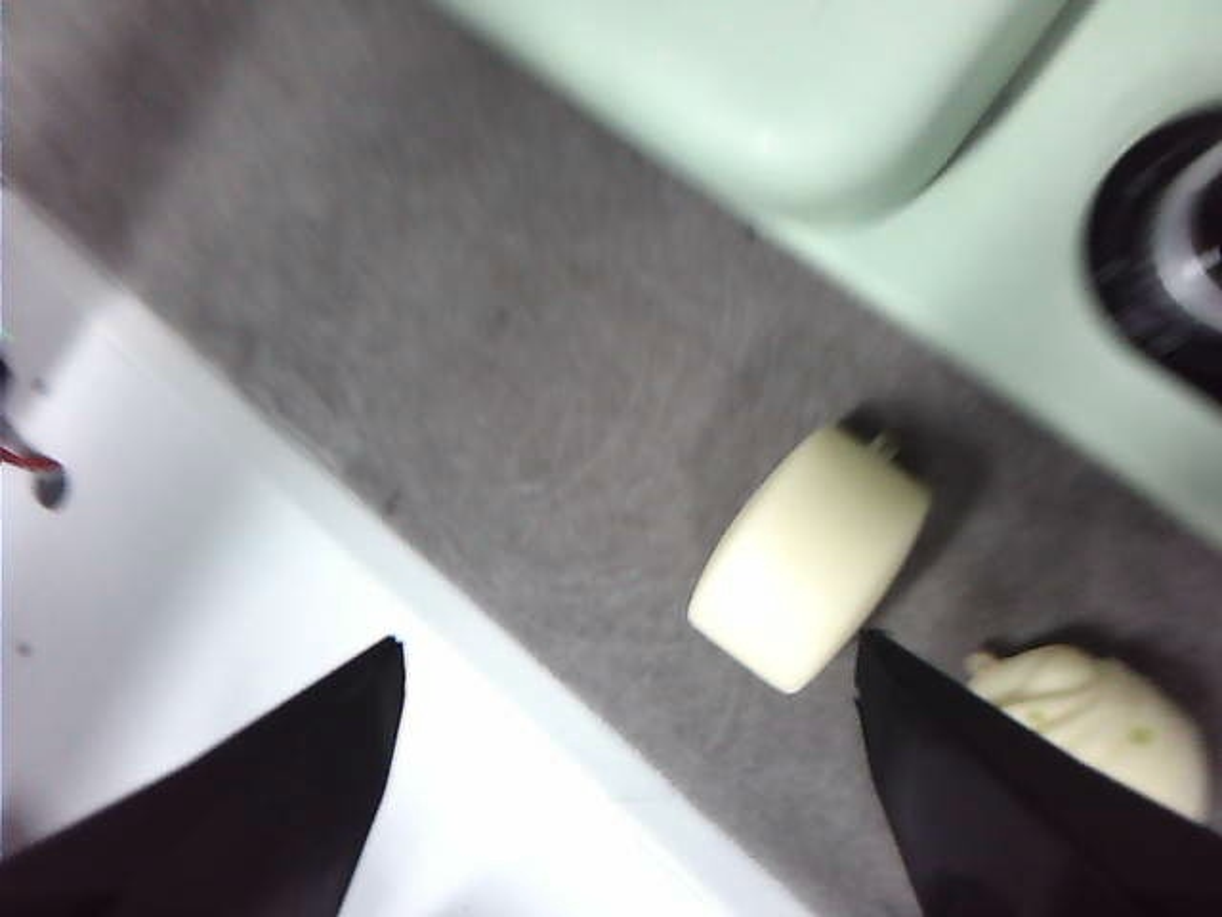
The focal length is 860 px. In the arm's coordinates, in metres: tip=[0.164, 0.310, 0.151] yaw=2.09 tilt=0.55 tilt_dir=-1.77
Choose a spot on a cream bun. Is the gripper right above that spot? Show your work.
Cream bun: pixel (806, 554)
Where the gripper would land: (781, 579)
Error right in the image ~ 0.006 m
Error up in the image ~ 0.006 m
Image right, in the arm's axes = (cos(yaw), sin(yaw)) = (cos(2.09), sin(2.09)) = (-0.496, 0.868)
Image up, in the arm's axes = (-sin(yaw), cos(yaw)) = (-0.868, -0.496)
Move = error right * image right + error up * image up = 0.006 * (-0.496, 0.868) + 0.006 * (-0.868, -0.496) = (-0.008, 0.002) m
Target = tip + move = (0.164, 0.310) + (-0.008, 0.002) = (0.156, 0.312) m
Length of the move = sqrt((-0.008)**2 + 0.002**2) = 0.008 m
Lined up (within 0.02 m)? 0.008 < 0.02, so yes
